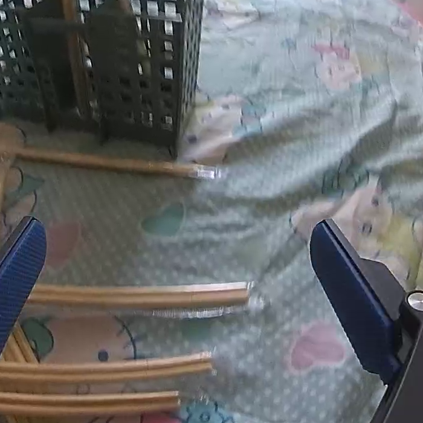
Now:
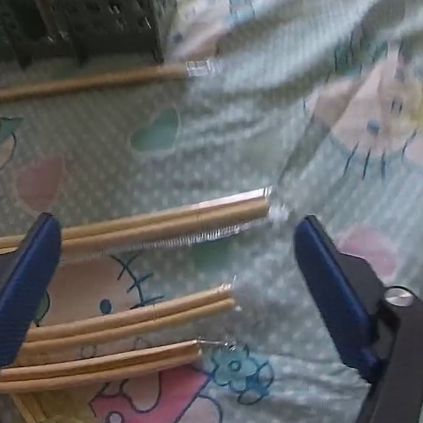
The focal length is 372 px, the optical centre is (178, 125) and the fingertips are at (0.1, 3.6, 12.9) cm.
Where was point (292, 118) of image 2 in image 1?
[279, 228]
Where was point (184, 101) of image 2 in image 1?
[191, 198]
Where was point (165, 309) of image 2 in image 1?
[153, 364]
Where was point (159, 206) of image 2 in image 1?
[158, 283]
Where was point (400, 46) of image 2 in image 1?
[380, 176]
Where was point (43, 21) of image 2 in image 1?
[75, 95]
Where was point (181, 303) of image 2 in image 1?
[167, 362]
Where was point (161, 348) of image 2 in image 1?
[145, 395]
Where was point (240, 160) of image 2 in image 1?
[230, 256]
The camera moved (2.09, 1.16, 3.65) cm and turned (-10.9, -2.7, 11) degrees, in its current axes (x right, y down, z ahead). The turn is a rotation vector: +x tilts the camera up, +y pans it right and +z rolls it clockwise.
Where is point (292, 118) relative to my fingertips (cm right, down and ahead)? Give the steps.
Same point in image 1: (279, 228)
Lens distortion: too large to triangulate
Estimated depth ≈ 18.8 cm
Right of the camera ≈ 6.0 cm
Down from the camera ≈ -0.4 cm
Offset = (right, down, depth) - fingertips = (6.0, -0.4, 18.8) - (0.1, 3.6, 12.9) = (5.9, -4.0, 5.9) cm
Is that point where the fingertips would close? no
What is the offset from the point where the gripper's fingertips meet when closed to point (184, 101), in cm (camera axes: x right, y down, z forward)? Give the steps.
Same point in image 1: (191, 198)
Lens distortion: small
Without the rotation = (191, 198) rotated by (10.9, 2.7, -11) degrees = (215, 121)
Disparity in x = 215 - 184 = 31 px
Pixels from centre = 215 - 178 = 37 px
Depth = (focal length · move right - pixels from centre · move ahead) / disparity = (372 · 2.09 - 37 · 3.65) / 31 = (777.48 - 135.05) / 31 = 642.43 / 31 = 20.7 cm
Right of the camera = (x - centre x) · depth / focal length = (184 - 178) · 20.7 / 372 = 0.3 cm
Down from the camera = (y - centre y) · depth / focal length = (101 - 125) · 20.7 / 372 = -1.3 cm
Offset = (right, down, depth) - fingertips = (0.3, -1.3, 20.7) - (0.1, 3.6, 12.9) = (0.2, -4.9, 7.8) cm
Is that point where the fingertips would close? no
